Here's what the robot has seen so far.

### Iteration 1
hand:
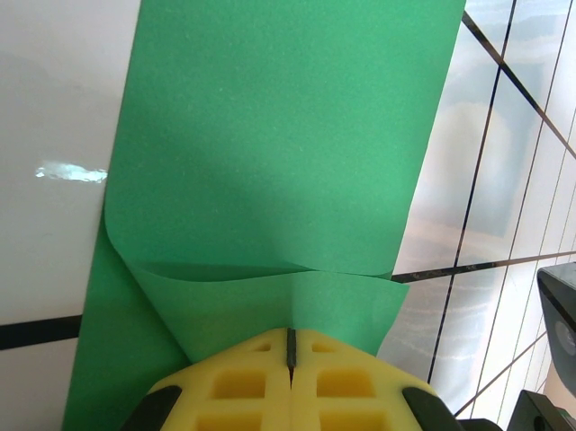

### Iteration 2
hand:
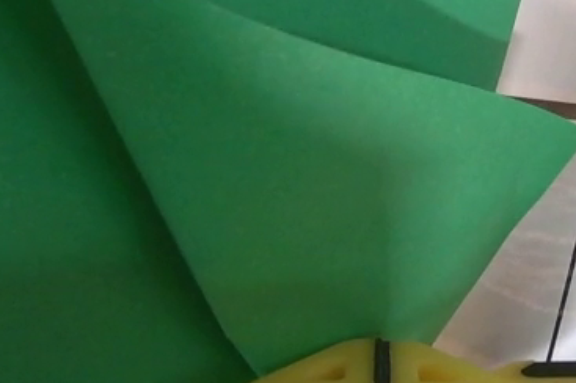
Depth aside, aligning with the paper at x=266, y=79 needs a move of 0.5 inches to the left and 1.9 inches up.
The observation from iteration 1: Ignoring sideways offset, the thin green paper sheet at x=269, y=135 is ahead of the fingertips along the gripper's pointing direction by 0.4 inches.
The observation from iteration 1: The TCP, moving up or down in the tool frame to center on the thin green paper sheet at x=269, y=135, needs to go 2.1 inches up.
